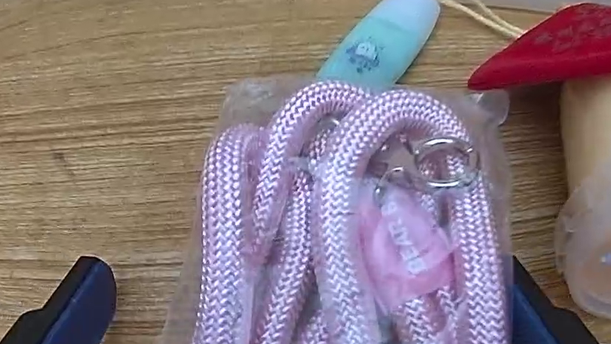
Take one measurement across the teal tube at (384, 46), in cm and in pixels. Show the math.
Real size ≈ 2.5 cm
Opposite edges: (357, 23), (409, 66)
Size in the image = √((409 − 357)² + (66 − 23)²) = 67 px
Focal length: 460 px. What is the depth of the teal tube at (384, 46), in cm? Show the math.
Depth = focal length × real size ÷ size in the image = 460 × 2.5 ÷ 67 = 17.2 cm
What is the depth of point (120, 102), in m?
0.16
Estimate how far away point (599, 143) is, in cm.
10.0
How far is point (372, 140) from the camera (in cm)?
11.9
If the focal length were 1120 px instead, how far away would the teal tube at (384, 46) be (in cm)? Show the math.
Depth = focal length × real size ÷ size in the image = 1120 × 2.5 ÷ 67 = 41.8 cm
